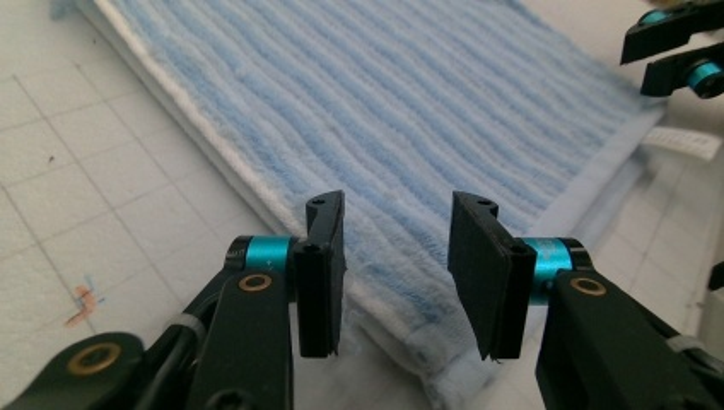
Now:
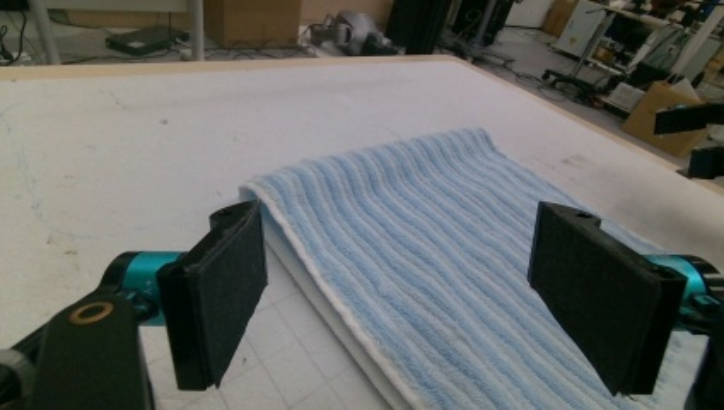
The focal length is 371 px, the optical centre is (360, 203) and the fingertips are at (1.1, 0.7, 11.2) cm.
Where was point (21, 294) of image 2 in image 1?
out of view
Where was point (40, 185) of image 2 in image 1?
out of view
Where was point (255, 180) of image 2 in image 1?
out of view
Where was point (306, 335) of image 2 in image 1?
[151, 134]
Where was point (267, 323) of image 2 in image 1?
[92, 120]
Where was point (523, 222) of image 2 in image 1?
[450, 25]
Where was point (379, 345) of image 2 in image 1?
[219, 126]
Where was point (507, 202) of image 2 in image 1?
[435, 7]
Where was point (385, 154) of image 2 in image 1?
out of view
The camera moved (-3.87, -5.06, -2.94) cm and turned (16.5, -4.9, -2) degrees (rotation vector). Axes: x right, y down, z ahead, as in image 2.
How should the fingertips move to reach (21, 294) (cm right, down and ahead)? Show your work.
In image 1: out of view, so can't triangulate
Depth ≈ 16.0 cm
Right of the camera ≈ -14.8 cm
Down from the camera ≈ 4.0 cm
Offset = (right, down, depth) − fingertips = (-14.8, 4.0, 16.0) − (1.1, 0.7, 11.2) = (-15.9, 3.3, 4.8) cm
Between the fingers? no
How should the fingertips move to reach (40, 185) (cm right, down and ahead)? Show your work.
In image 1: out of view, so can't triangulate
Depth ≈ 21.2 cm
Right of the camera ≈ -18.5 cm
Down from the camera ≈ -1.0 cm
Offset = (right, down, depth) − fingertips = (-18.5, -1.0, 21.2) − (1.1, 0.7, 11.2) = (-19.6, -1.7, 10.0) cm
Between the fingers? no
